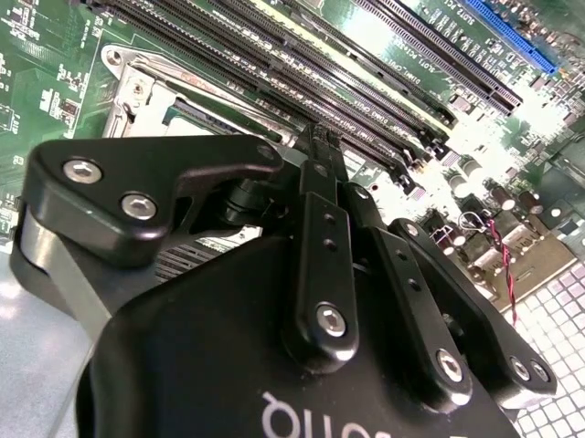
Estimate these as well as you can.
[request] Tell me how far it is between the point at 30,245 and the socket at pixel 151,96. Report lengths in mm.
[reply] 84 mm
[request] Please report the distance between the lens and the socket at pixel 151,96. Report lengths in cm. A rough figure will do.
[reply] 14 cm
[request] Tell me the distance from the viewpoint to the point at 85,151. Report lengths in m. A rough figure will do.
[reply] 0.08 m
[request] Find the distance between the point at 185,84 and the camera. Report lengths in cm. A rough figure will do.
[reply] 14 cm
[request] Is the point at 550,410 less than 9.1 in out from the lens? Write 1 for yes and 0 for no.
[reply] 1
